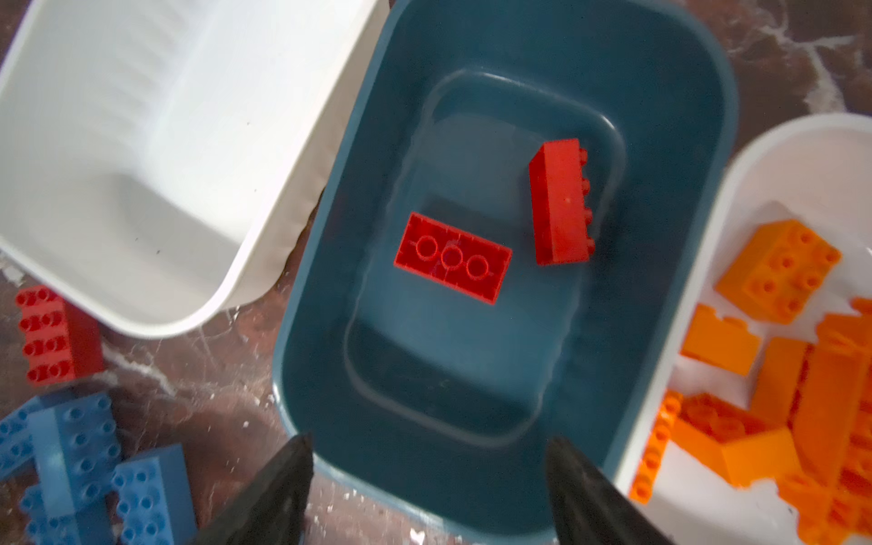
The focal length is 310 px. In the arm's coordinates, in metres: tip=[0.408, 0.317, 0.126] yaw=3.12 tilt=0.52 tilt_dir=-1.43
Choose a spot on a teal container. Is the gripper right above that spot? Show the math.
Teal container: pixel (431, 384)
Where the gripper would land: (436, 364)
Error right in the picture ≈ -0.004 m
Error up in the picture ≈ -0.013 m
Picture right, in the arm's axes = (cos(yaw), sin(yaw)) = (cos(3.12), sin(3.12)) = (-1.000, 0.022)
Picture up, in the arm's axes = (-sin(yaw), cos(yaw)) = (-0.022, -1.000)
Move = error right × picture right + error up × picture up = -0.004 × (-1.000, 0.022) + (-0.013) × (-0.022, -1.000) = (0.004, 0.013) m
New position = tip + move = (0.408, 0.317) + (0.004, 0.013) = (0.412, 0.330) m
Distance to move = √(0.004² + 0.013²) = 0.014 m
Lined up (within 0.02 m)? 0.014 < 0.02, so yes
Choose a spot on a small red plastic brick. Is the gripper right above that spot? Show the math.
Small red plastic brick: pixel (464, 262)
Where the gripper would land: (436, 364)
Error right in the picture ≈ 0.018 m
Error up in the picture ≈ 0.061 m
Picture right, in the arm's axes = (cos(yaw), sin(yaw)) = (cos(3.12), sin(3.12)) = (-1.000, 0.022)
Picture up, in the arm's axes = (-sin(yaw), cos(yaw)) = (-0.022, -1.000)
Move = error right × picture right + error up × picture up = 0.018 × (-1.000, 0.022) + 0.061 × (-0.022, -1.000) = (-0.019, -0.061) m
New position = tip + move = (0.408, 0.317) + (-0.019, -0.061) = (0.389, 0.256) m
Distance to move = √((-0.019)² + (-0.061)²) = 0.064 m
Lined up (within 0.02 m)? 0.064 ≥ 0.02, so no
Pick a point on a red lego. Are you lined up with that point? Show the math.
Red lego: pixel (558, 184)
Where the gripper would land: (436, 364)
Error right in the picture ≈ 0.069 m
Error up in the picture ≈ 0.101 m
Picture right, in the arm's axes = (cos(yaw), sin(yaw)) = (cos(3.12), sin(3.12)) = (-1.000, 0.022)
Picture up, in the arm's axes = (-sin(yaw), cos(yaw)) = (-0.022, -1.000)
Move = error right × picture right + error up × picture up = 0.069 × (-1.000, 0.022) + 0.101 × (-0.022, -1.000) = (-0.071, -0.099) m
New position = tip + move = (0.408, 0.317) + (-0.071, -0.099) = (0.337, 0.218) m
Distance to move = √((-0.071)² + (-0.099)²) = 0.122 m
Lined up (within 0.02 m)? 0.122 ≥ 0.02, so no
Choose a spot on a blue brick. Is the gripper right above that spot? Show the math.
Blue brick: pixel (150, 481)
Where the gripper would land: (436, 364)
Error right in the picture ≈ -0.188 m
Error up in the picture ≈ -0.071 m
Picture right, in the arm's axes = (cos(yaw), sin(yaw)) = (cos(3.12), sin(3.12)) = (-1.000, 0.022)
Picture up, in the arm's axes = (-sin(yaw), cos(yaw)) = (-0.022, -1.000)
Move = error right × picture right + error up × picture up = -0.188 × (-1.000, 0.022) + (-0.071) × (-0.022, -1.000) = (0.190, 0.067) m
New position = tip + move = (0.408, 0.317) + (0.190, 0.067) = (0.598, 0.384) m
Distance to move = √(0.190² + 0.067²) = 0.201 m
Lined up (within 0.02 m)? 0.201 ≥ 0.02, so no
